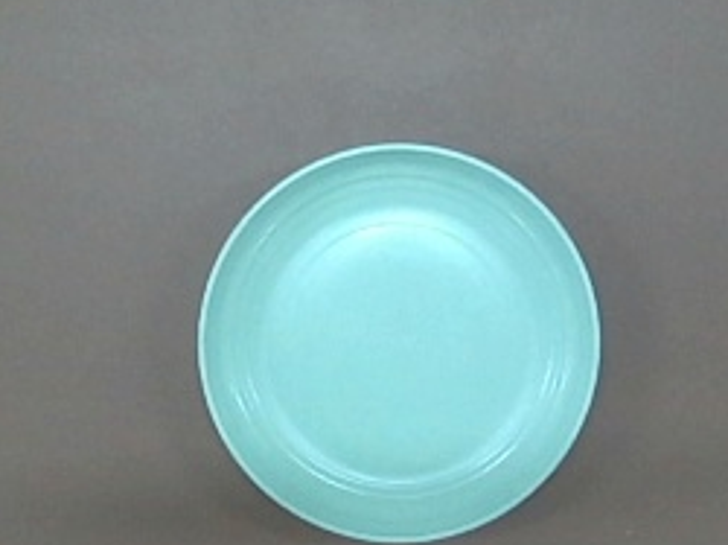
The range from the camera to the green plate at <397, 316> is 57.1cm.
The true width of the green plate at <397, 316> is 19.6cm.
